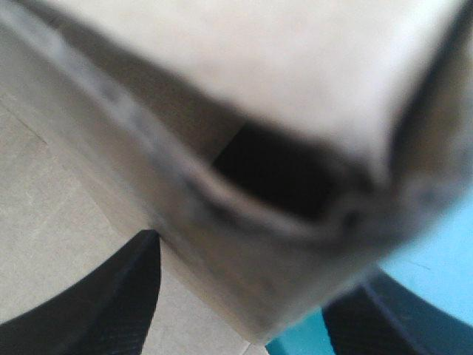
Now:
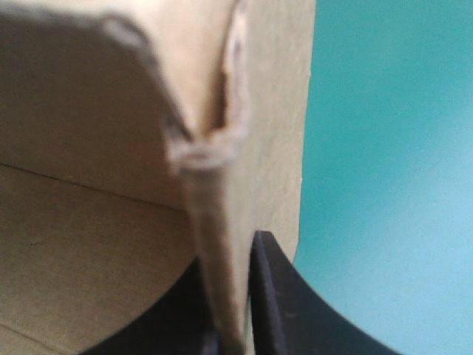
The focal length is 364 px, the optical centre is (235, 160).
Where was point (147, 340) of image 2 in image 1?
on the gripper
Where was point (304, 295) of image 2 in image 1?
on the gripper
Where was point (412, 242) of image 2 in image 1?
out of view
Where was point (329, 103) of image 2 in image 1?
out of view
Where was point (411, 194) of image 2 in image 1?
out of view
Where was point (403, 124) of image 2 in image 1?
out of view
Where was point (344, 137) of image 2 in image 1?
out of view
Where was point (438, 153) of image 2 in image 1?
out of view
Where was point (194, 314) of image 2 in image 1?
on the gripper
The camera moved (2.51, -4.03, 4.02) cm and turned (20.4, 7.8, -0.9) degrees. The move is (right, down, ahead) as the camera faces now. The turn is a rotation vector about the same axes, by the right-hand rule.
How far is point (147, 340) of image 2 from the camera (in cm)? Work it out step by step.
Same point in image 1: it moves with the camera, so can't triangulate
Estimated depth ≈ 6.2 cm
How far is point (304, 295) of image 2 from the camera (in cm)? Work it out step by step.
Same point in image 1: it moves with the camera, so can't triangulate
Estimated depth ≈ 8.1 cm
